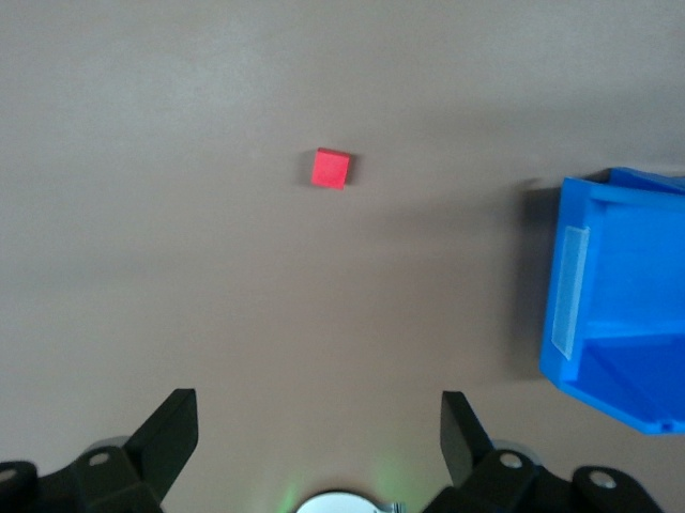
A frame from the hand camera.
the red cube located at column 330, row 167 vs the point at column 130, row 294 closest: the red cube located at column 330, row 167
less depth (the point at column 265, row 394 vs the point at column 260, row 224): the point at column 260, row 224
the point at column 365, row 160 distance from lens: 44.2 centimetres
